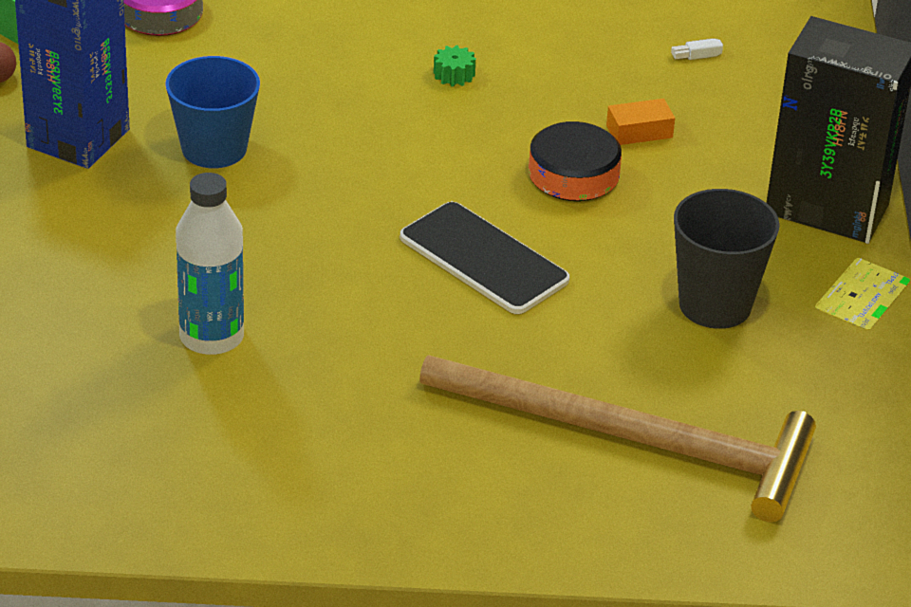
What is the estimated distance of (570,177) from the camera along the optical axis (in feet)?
8.003

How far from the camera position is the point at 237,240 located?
2.218 m

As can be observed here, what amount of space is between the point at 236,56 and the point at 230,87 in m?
0.128

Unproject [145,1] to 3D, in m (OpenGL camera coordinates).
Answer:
(-0.304, 0.296, -2.622)

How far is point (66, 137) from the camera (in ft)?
8.062

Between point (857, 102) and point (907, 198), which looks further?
point (907, 198)

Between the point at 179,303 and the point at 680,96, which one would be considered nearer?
the point at 179,303

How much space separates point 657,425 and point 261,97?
59.2 centimetres

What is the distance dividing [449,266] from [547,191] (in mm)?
145

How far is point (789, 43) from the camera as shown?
8.771 ft

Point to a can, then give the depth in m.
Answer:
(574,161), 2.450 m

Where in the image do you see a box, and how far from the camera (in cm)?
(840, 128), 236.8 cm

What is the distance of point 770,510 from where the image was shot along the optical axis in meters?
2.141

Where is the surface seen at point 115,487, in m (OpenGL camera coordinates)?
(-0.273, -0.148, -2.150)

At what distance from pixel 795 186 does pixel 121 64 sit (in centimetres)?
62.7

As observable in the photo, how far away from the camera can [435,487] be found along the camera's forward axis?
2165 mm

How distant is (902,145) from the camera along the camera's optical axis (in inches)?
113.00

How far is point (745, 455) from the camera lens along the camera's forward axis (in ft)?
7.143
